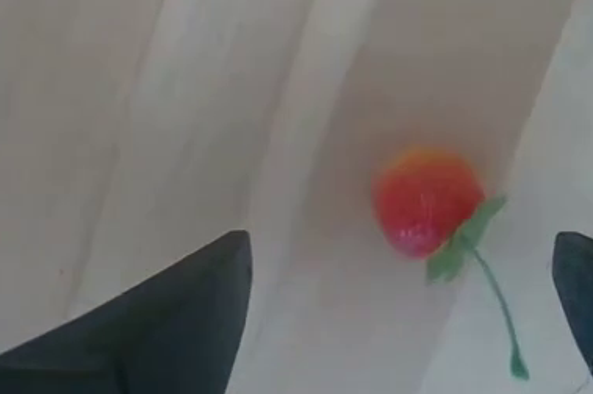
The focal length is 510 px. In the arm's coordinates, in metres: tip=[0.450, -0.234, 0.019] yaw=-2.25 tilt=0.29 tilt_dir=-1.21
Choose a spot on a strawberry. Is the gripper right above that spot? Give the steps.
Strawberry: at (434, 208)
Spot straight below the gripper: (372, 240)
Error right in the picture ~ 0.014 m
Error up in the picture ~ 0.008 m
Picture right, in the arm's axes = (cos(yaw), sin(yaw)) = (cos(-2.25), sin(-2.25)) = (-0.628, -0.778)
Picture up, in the arm's axes = (-sin(yaw), cos(yaw)) = (0.778, -0.628)
Move = error right * picture right + error up * picture up = 0.014 * (-0.628, -0.778) + 0.008 * (0.778, -0.628) = (-0.003, -0.016) m
Goal = tip + move = (0.450, -0.234) + (-0.003, -0.016) = (0.447, -0.250) m
Distance to move = sqrt((-0.003)**2 + (-0.016)**2) = 0.016 m
Lined up (within 0.02 m)? 0.016 < 0.02, so yes
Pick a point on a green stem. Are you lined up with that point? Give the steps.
Green stem: at (518, 368)
Spot straight below the gripper: (372, 240)
Error right in the picture ~ 0.043 m
Error up in the picture ~ -0.039 m
Picture right, in the arm's axes = (cos(yaw), sin(yaw)) = (cos(-2.25), sin(-2.25)) = (-0.628, -0.778)
Picture up, in the arm's axes = (-sin(yaw), cos(yaw)) = (0.778, -0.628)
Move = error right * picture right + error up * picture up = 0.043 * (-0.628, -0.778) + (-0.039) * (0.778, -0.628) = (-0.057, -0.009) m
Goal = tip + move = (0.450, -0.234) + (-0.057, -0.009) = (0.393, -0.243) m
Distance to move = sqrt((-0.057)**2 + (-0.009)**2) = 0.058 m
Lined up (within 0.02 m)? 0.058 >= 0.02, so no
